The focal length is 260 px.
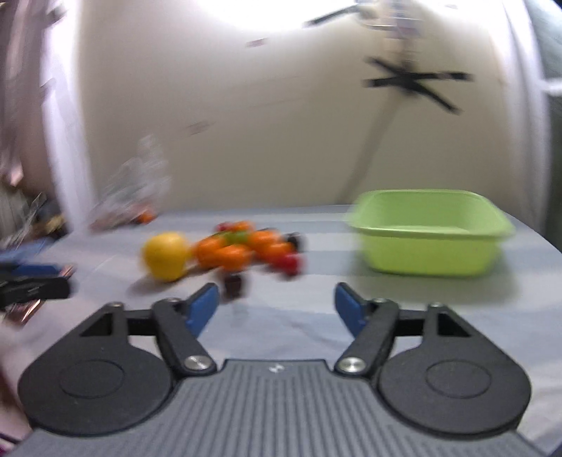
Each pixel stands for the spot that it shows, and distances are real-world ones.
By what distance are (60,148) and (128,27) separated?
0.50m

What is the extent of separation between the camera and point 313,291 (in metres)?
0.26

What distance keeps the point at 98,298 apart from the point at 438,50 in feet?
2.40

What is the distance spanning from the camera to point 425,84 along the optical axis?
0.41 m

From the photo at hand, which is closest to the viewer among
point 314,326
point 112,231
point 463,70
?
point 314,326

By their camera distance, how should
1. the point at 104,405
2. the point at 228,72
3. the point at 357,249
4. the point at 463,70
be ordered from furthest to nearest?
the point at 228,72 > the point at 463,70 > the point at 357,249 > the point at 104,405

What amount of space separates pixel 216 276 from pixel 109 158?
28.50 inches

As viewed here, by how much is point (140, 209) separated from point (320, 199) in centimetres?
46.8

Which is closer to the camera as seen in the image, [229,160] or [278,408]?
[278,408]

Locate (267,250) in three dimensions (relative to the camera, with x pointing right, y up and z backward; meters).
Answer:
(-0.010, -0.027, -0.311)

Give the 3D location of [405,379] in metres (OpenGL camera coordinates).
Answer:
(0.030, -0.035, -0.047)

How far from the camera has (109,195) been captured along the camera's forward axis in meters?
0.63

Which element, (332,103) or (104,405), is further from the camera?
(332,103)

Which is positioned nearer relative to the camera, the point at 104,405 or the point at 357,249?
the point at 104,405

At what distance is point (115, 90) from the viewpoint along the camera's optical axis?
0.65 m

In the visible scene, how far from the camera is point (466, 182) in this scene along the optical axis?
0.45 metres

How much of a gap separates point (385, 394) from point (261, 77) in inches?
23.55

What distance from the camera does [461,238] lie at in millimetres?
174

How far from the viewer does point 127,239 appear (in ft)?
1.71

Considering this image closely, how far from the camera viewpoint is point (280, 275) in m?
0.30

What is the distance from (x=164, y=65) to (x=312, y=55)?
40.4 cm

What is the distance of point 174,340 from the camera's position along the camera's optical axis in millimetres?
63

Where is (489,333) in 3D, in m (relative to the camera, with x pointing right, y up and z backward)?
(0.169, -0.083, -0.142)
